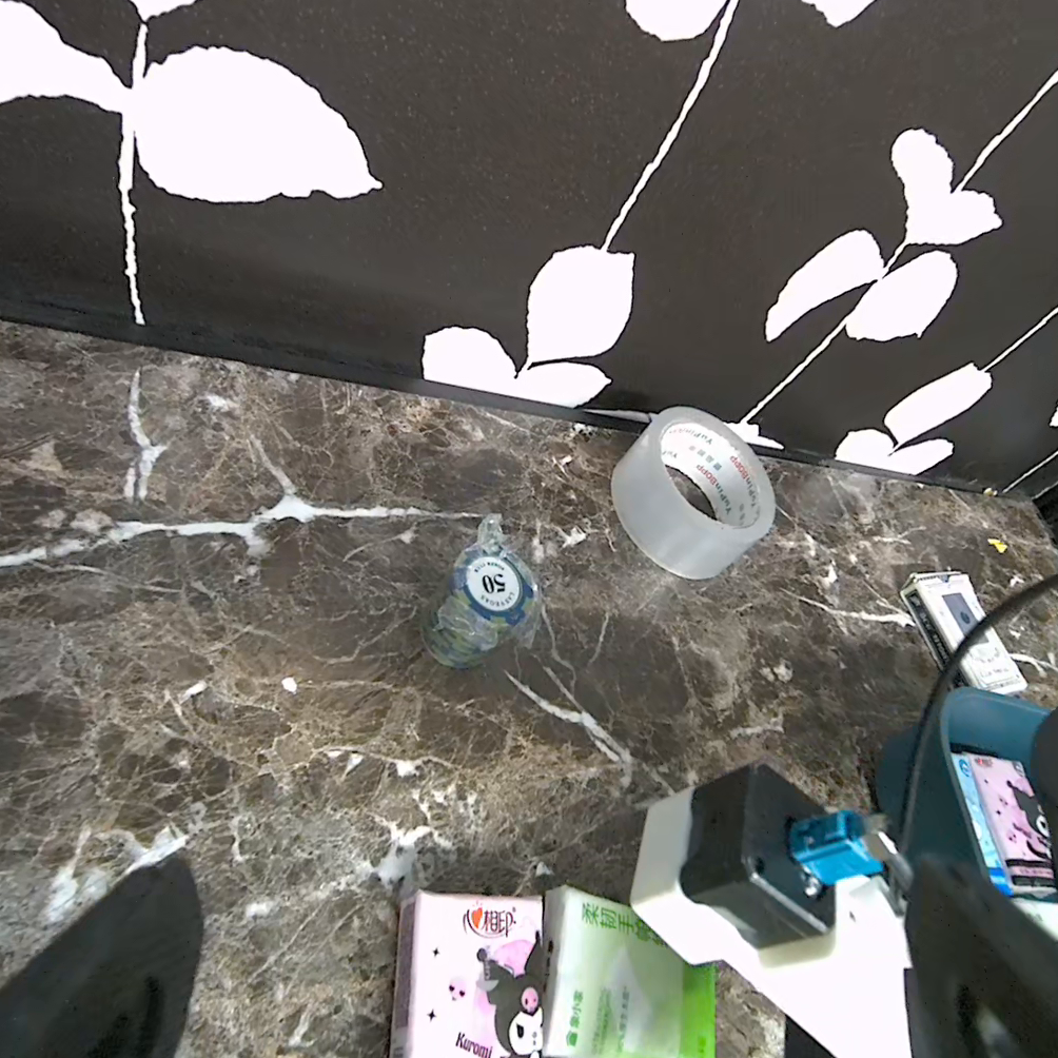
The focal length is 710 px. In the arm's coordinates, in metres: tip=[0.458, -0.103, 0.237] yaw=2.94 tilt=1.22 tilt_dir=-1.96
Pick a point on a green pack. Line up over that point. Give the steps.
Green pack: pixel (635, 1004)
Spot straight below the gripper: (281, 1050)
Offset right in the picture ≈ 0.125 m
Offset up in the picture ≈ 0.015 m
Picture right, in the arm's axes = (cos(yaw), sin(yaw)) = (cos(2.94), sin(2.94)) = (-0.980, 0.200)
Picture up, in the arm's axes = (-sin(yaw), cos(yaw)) = (-0.200, -0.980)
Move = offset right × picture right + offset up × picture up = 0.125 × (-0.980, 0.200) + 0.015 × (-0.200, -0.980) = (-0.126, 0.010) m
New position = tip + move = (0.458, -0.103) + (-0.126, 0.010) = (0.332, -0.093) m
Length of the move = √((-0.126)² + 0.010²) = 0.126 m
Lined up before moving (within 0.02 m)? 0.126 ≥ 0.02, so no
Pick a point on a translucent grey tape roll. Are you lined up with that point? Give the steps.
Translucent grey tape roll: pixel (685, 539)
Spot straight below the gripper: (281, 1050)
Offset right in the picture ≈ 0.174 m
Offset up in the picture ≈ 0.242 m
Picture right, in the arm's axes = (cos(yaw), sin(yaw)) = (cos(2.94), sin(2.94)) = (-0.980, 0.200)
Picture up, in the arm's axes = (-sin(yaw), cos(yaw)) = (-0.200, -0.980)
Move = offset right × picture right + offset up × picture up = 0.174 × (-0.980, 0.200) + 0.242 × (-0.200, -0.980) = (-0.219, -0.202) m
New position = tip + move = (0.458, -0.103) + (-0.219, -0.202) = (0.239, -0.305) m
Length of the move = √((-0.219)² + (-0.202)²) = 0.298 m
Lined up (within 0.02 m)? 0.298 ≥ 0.02, so no
